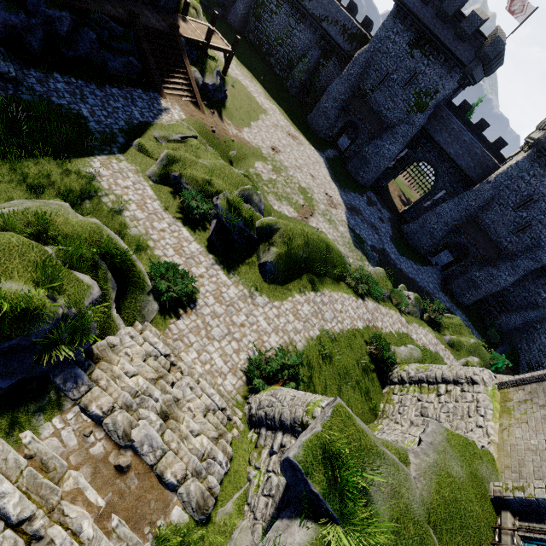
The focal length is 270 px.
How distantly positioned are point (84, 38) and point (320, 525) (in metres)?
22.8

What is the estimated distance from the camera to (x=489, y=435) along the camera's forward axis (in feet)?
30.6

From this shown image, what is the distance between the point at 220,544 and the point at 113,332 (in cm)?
579

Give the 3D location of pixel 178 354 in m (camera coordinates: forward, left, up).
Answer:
(9.21, 3.18, -2.75)

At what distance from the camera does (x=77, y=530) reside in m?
4.87

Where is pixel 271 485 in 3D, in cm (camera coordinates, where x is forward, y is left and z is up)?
(677, 3, -525)

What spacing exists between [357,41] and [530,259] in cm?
3167

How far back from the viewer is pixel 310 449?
570cm

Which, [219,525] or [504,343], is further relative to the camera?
[504,343]

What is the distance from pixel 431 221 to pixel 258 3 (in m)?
38.0

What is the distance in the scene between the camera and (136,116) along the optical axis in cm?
1577

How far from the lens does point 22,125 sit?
1167 centimetres

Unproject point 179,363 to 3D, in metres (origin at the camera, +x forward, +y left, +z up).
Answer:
(8.88, 3.04, -2.93)

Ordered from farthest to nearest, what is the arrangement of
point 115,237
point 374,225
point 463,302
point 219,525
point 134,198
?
1. point 463,302
2. point 374,225
3. point 134,198
4. point 115,237
5. point 219,525

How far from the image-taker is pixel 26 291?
17.9 feet

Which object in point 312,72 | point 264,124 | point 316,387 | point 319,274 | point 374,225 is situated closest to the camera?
point 316,387

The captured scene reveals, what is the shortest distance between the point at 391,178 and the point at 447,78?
44.2ft

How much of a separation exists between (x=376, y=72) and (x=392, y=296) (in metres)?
26.3

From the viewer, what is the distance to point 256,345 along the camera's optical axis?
11.2 metres

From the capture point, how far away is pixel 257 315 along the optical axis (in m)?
12.1

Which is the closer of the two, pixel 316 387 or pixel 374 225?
pixel 316 387

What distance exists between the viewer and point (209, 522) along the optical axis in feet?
20.7
